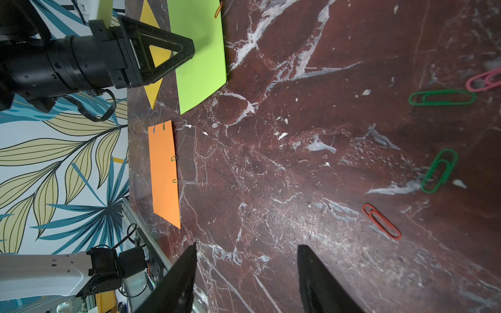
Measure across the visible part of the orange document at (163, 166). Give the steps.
True size ≈ 20.9 cm
Endpoints: (161, 123), (167, 220)
Apparent size = √((167 − 161)² + (220 − 123)²) = 97 px
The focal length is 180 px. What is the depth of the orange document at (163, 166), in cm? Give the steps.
Distance = focal length × true size / apparent size = 180 × 20.9 / 97 = 38.8 cm
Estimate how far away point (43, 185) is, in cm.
54.6
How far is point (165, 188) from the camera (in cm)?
40.6
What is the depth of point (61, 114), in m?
0.549
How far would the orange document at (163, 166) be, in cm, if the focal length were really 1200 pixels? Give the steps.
Distance = focal length × true size / apparent size = 1200 × 20.9 / 97 = 258.6 cm
